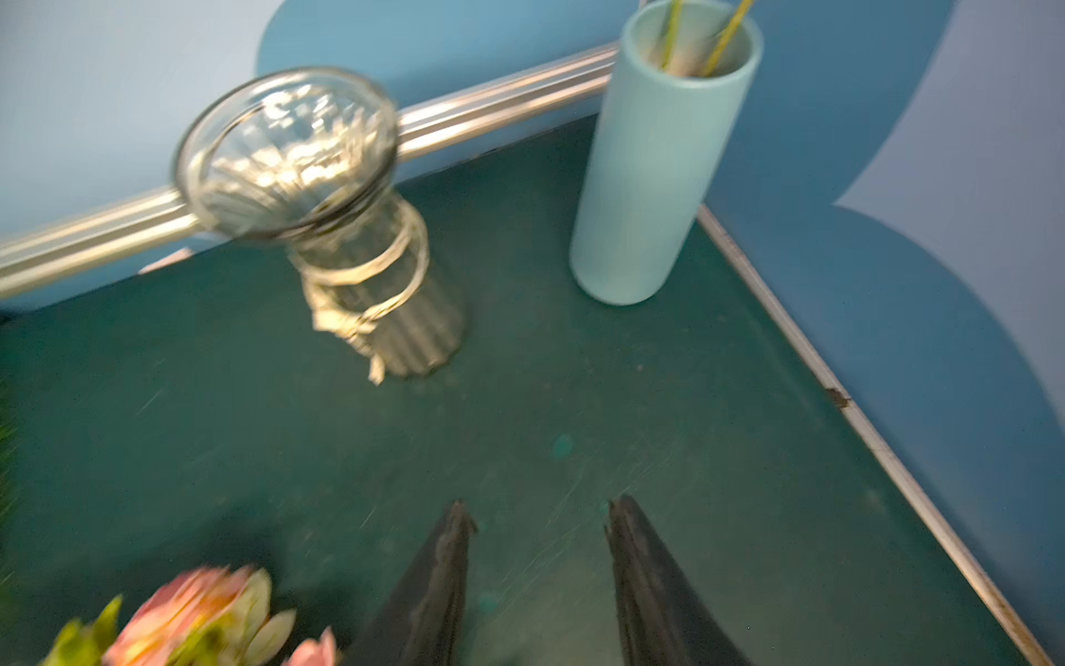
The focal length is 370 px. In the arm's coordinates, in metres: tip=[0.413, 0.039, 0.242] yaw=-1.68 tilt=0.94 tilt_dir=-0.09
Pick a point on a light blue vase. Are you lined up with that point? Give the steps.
Light blue vase: pixel (667, 116)
Where the gripper would land if it went straight down: (542, 524)
Error right in the picture ≈ 0.064 m
Error up in the picture ≈ 0.183 m
Picture right, in the arm's axes = (cos(yaw), sin(yaw)) = (cos(-1.68), sin(-1.68)) = (-0.109, -0.994)
Picture up, in the arm's axes = (-sin(yaw), cos(yaw)) = (0.994, -0.109)
Move = error right · picture right + error up · picture up = 0.064 · (-0.109, -0.994) + 0.183 · (0.994, -0.109) = (0.175, -0.084) m
Target = tip + move = (0.413, 0.039) + (0.175, -0.084) = (0.588, -0.045) m
Length of the move = √(0.175² + (-0.084)²) = 0.194 m
Lined up (within 0.02 m)? 0.194 ≥ 0.02, so no
